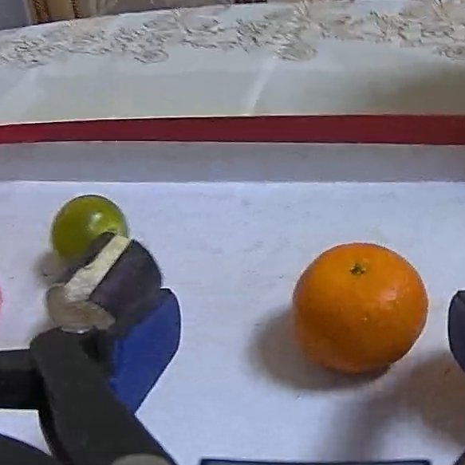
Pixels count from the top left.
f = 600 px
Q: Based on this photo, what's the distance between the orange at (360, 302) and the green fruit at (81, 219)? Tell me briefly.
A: Just about 5 inches.
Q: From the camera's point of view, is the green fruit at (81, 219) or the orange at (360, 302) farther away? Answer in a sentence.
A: I'd go with the green fruit.
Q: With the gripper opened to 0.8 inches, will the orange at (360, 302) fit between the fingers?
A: no
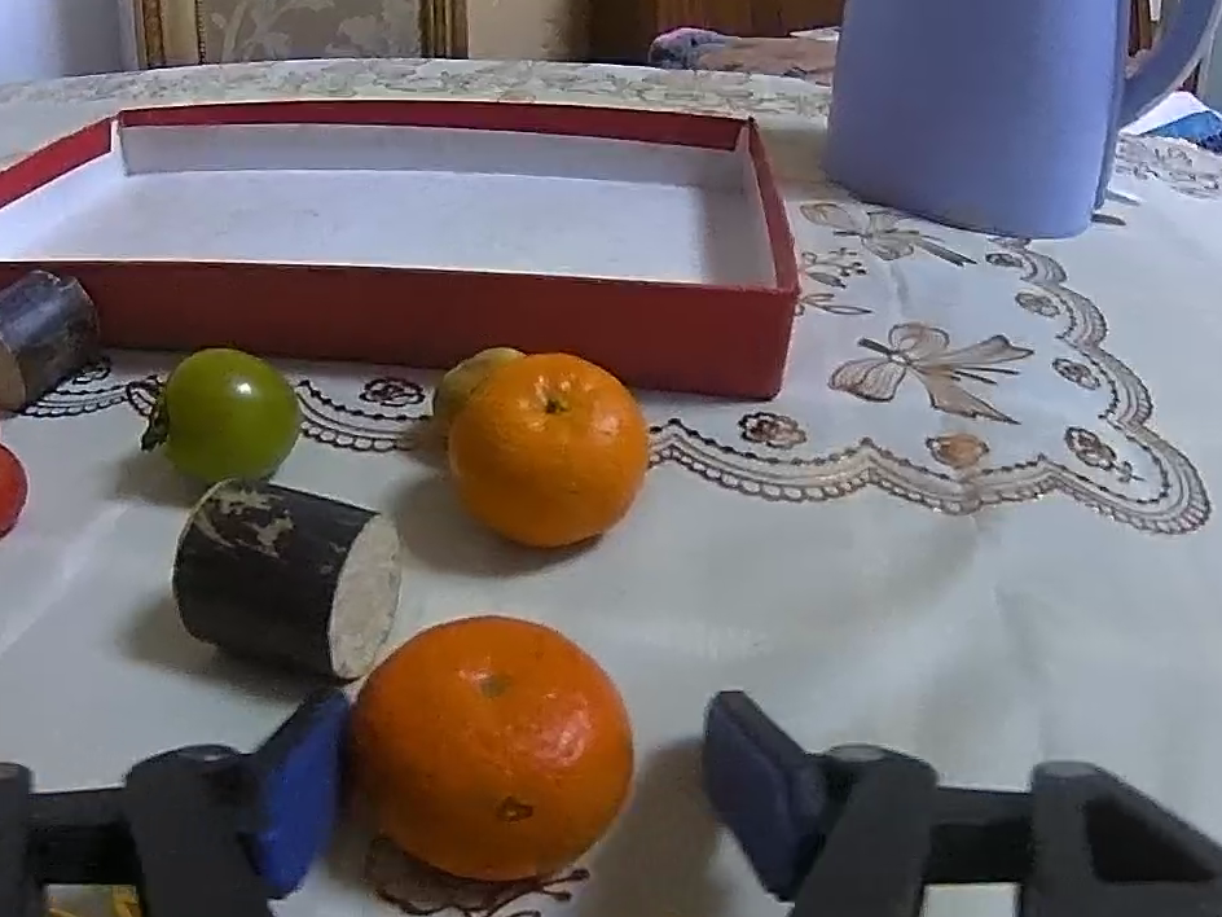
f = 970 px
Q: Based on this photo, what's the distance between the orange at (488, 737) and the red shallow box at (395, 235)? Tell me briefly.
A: Just about 11 inches.
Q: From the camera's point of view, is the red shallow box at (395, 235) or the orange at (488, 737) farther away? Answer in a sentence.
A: I'd go with the red shallow box.
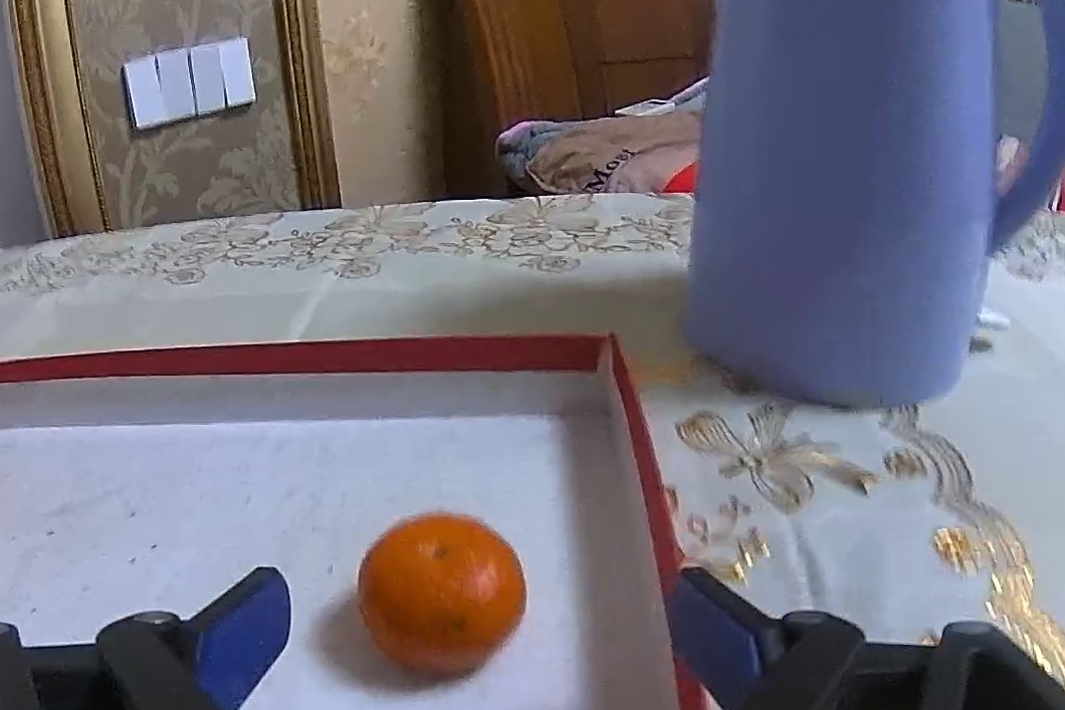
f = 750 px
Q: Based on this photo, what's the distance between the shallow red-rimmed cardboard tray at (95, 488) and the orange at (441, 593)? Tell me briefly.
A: Just about 7 inches.
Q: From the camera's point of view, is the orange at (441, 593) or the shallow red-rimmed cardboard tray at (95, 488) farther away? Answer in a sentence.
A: I'd go with the shallow red-rimmed cardboard tray.
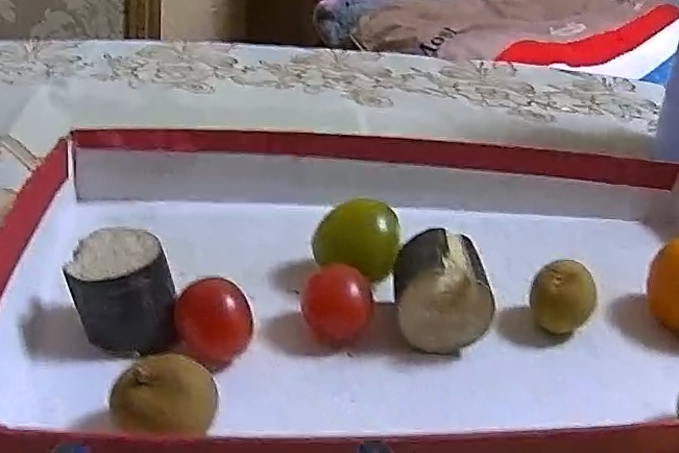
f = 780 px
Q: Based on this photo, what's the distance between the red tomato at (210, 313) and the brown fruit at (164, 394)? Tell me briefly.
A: Just about 2 inches.
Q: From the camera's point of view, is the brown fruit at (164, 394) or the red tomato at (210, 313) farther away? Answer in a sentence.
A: I'd go with the red tomato.
